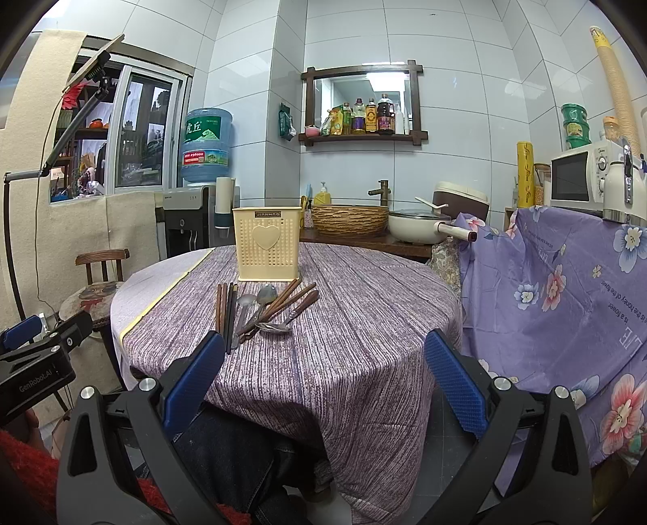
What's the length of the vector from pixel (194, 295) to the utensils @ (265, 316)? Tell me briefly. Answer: Estimated: 17.6cm.
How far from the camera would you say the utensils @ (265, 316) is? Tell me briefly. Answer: Roughly 35.0cm.
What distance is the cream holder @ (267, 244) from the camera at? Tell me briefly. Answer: Around 49.6cm.
